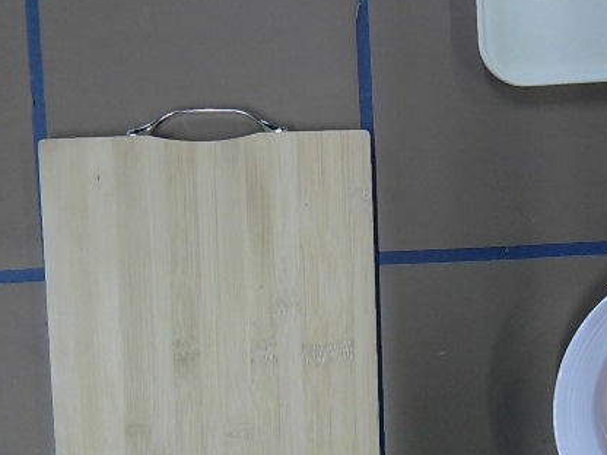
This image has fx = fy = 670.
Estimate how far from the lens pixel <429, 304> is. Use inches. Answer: 19.8in
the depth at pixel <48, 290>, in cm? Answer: 51.8cm
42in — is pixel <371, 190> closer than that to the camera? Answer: yep
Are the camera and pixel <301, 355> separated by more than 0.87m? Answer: nope
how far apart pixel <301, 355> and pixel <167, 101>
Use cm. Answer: 21.3cm
